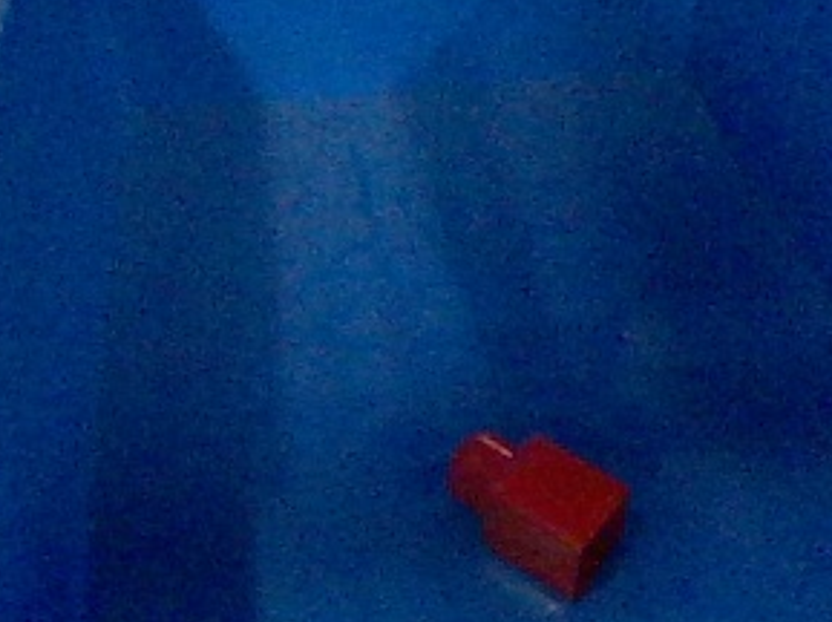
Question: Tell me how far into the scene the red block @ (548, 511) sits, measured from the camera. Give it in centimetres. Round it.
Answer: 37 centimetres

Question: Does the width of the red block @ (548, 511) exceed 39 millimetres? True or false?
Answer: True

